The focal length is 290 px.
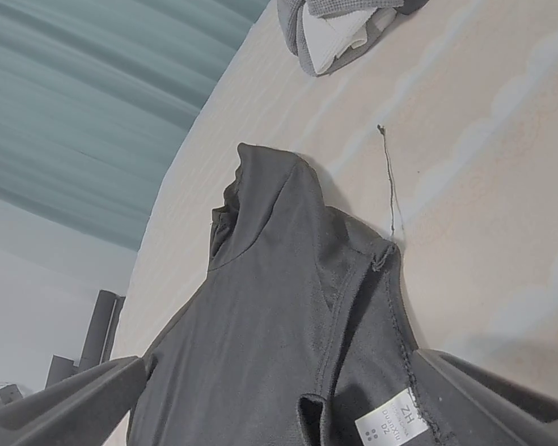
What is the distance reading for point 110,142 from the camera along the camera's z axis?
1.684m

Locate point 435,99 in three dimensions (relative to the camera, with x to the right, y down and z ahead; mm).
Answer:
(94, -73, 156)

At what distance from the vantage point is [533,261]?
9.0cm

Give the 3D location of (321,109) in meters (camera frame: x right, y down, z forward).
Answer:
(0.042, -0.109, 0.271)

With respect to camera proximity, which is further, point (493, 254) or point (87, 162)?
point (87, 162)

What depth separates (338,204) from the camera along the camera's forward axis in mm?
204

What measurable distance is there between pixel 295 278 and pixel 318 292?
0.030 m

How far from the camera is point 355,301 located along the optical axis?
0.149 meters

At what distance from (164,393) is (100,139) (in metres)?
1.820

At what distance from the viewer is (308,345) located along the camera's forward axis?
173 mm

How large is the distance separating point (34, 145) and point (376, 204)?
2.326 meters

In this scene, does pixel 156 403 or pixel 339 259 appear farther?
pixel 156 403

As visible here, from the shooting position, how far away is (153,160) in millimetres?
1833

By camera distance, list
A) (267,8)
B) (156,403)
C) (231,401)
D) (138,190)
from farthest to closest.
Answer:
(138,190)
(267,8)
(156,403)
(231,401)

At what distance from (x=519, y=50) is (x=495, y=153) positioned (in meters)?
0.062

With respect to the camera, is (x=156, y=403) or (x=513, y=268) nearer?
(x=513, y=268)

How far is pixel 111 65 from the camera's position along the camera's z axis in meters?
1.315

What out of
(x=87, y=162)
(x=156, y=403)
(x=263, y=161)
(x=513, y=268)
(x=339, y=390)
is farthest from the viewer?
(x=87, y=162)

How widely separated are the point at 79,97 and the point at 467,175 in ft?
6.365

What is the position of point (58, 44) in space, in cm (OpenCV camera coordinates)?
(-117.6, -94.7, 116.8)

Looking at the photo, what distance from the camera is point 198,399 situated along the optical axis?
26.9 cm

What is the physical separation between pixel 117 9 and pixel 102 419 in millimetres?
1676

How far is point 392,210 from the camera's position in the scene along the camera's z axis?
160 millimetres
